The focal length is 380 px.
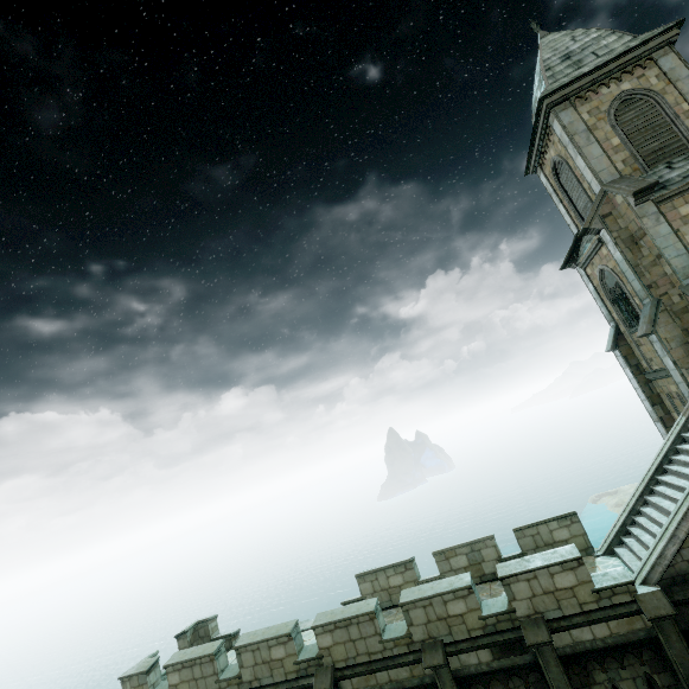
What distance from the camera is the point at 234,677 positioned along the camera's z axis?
1257cm

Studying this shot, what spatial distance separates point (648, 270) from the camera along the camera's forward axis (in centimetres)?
1444

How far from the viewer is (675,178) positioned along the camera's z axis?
14.0 metres

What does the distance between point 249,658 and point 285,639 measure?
1.49m

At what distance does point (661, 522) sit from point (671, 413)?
8694 millimetres

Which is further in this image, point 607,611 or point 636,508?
point 636,508

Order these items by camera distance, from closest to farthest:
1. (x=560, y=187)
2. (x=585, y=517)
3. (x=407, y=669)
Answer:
(x=407, y=669) → (x=560, y=187) → (x=585, y=517)

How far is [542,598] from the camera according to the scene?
10121mm

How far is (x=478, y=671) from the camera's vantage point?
10336 mm

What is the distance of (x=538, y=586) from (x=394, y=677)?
16.3 ft

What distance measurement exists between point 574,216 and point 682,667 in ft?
59.0

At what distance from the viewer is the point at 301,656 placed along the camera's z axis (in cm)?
1211

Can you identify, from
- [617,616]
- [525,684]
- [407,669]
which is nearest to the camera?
[617,616]

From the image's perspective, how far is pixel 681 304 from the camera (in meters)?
13.7

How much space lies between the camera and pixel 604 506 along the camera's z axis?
77117 millimetres

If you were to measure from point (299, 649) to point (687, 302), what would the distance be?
1794cm

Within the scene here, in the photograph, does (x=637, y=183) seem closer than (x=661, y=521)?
No

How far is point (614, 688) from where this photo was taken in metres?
9.96

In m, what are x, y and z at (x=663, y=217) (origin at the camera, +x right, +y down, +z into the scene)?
(11.88, -4.73, 13.87)

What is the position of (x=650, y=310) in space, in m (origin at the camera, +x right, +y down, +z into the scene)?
(11.66, -1.32, 14.24)

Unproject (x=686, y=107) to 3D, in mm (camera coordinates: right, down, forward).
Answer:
(13743, -9534, 14917)

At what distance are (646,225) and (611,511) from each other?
80799 mm

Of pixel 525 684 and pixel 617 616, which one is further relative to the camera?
pixel 525 684
